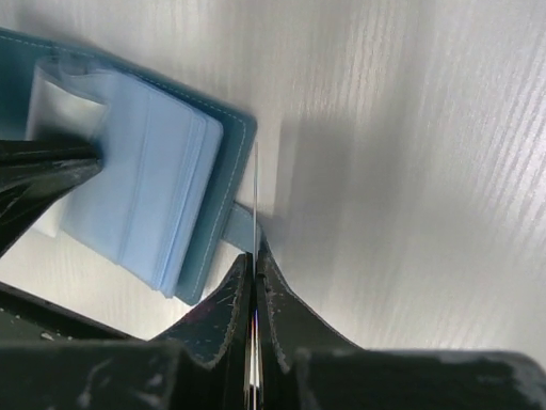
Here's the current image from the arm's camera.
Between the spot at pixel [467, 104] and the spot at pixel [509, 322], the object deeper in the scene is the spot at pixel [509, 322].
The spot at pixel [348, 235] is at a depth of 17.7 cm.
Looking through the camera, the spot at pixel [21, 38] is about 17.6 cm away.
